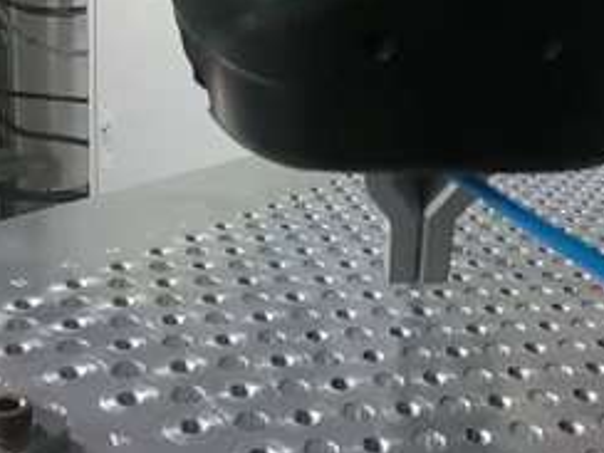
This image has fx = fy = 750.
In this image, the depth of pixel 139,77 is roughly 1.61 meters.
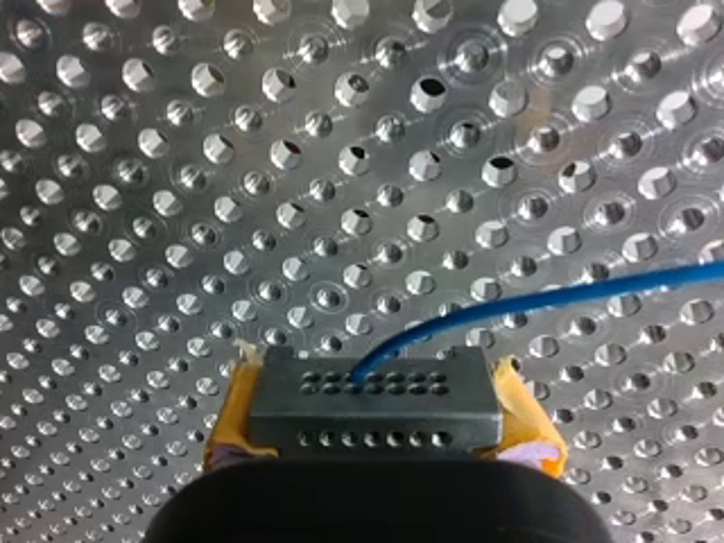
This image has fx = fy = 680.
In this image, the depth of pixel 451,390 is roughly 0.12 meters.
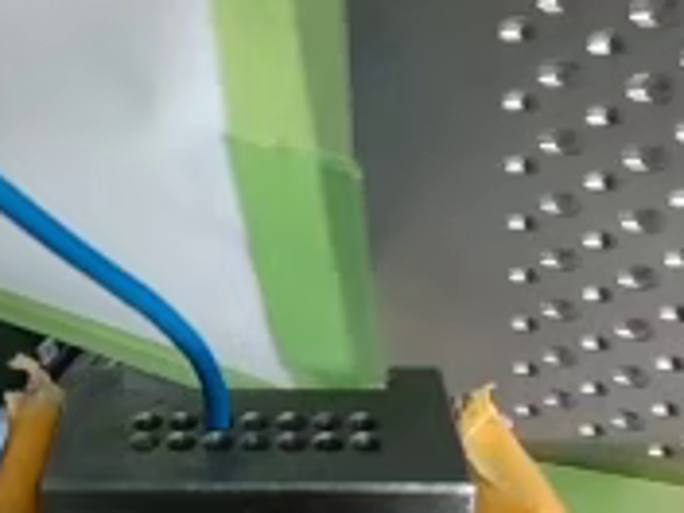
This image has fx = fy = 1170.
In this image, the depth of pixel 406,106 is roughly 0.31 meters.
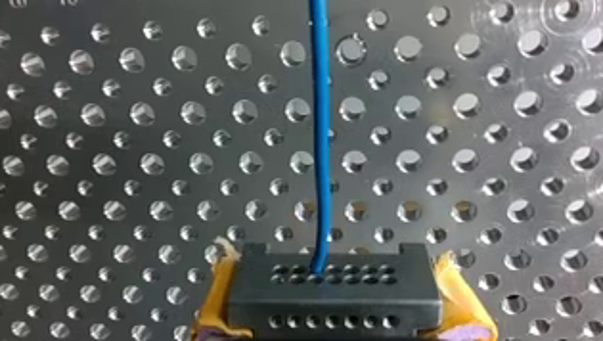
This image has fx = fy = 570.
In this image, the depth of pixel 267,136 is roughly 0.22 meters.
